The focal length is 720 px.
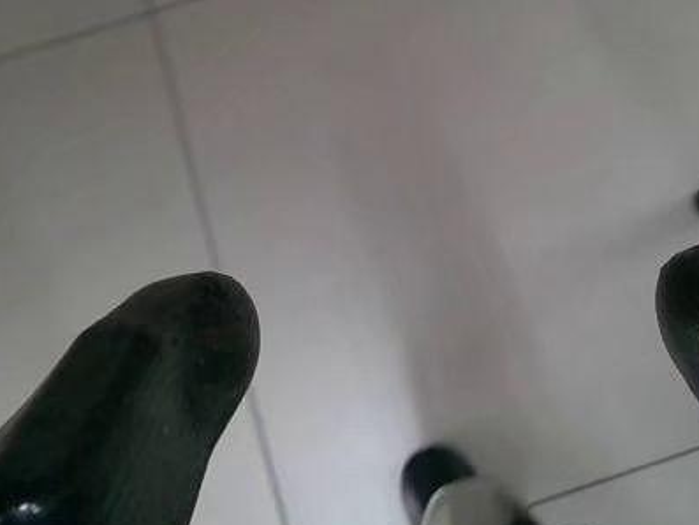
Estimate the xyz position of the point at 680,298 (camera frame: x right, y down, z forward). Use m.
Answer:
(0.045, 0.005, 0.095)

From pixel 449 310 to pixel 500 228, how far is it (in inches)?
3.56

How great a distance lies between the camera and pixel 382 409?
633 mm

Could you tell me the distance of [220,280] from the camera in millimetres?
100

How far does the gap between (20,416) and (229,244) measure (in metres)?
0.598

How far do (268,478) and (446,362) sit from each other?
18.1cm

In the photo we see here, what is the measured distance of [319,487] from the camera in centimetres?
62.5

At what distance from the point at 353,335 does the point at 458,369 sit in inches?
3.84

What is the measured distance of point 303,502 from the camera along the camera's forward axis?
624 millimetres

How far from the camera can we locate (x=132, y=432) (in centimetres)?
6.9

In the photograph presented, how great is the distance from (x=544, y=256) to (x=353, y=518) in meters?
0.282

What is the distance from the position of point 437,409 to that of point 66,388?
580 millimetres

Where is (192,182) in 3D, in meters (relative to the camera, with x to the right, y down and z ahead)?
(-0.145, -0.075, 0.675)

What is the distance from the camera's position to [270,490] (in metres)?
0.628

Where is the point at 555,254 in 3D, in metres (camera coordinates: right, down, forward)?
(0.188, -0.007, 0.646)

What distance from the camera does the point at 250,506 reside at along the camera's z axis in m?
0.628

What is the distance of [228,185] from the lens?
2.198 feet

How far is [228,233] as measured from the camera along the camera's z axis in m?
0.663
